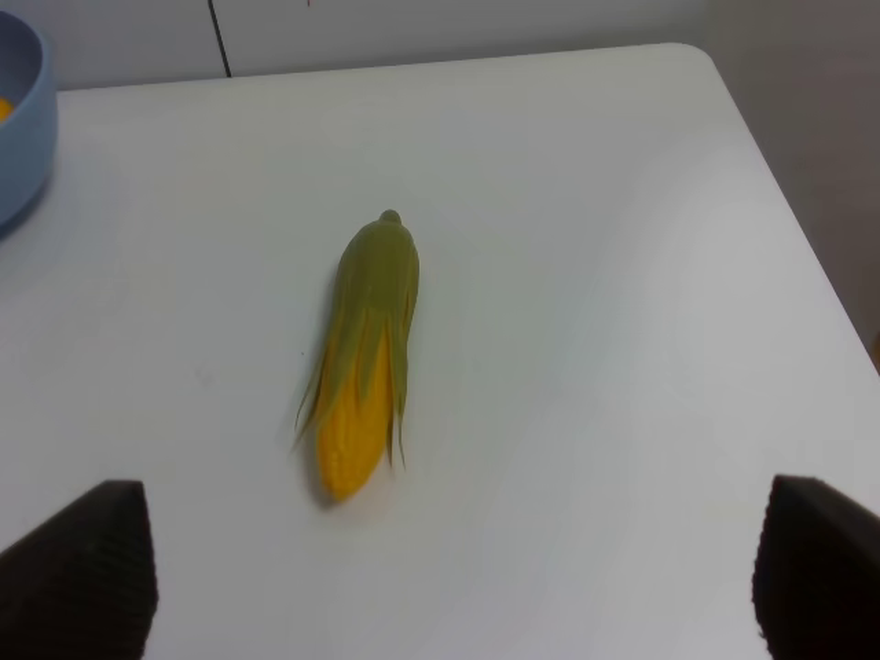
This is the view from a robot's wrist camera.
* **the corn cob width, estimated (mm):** 49
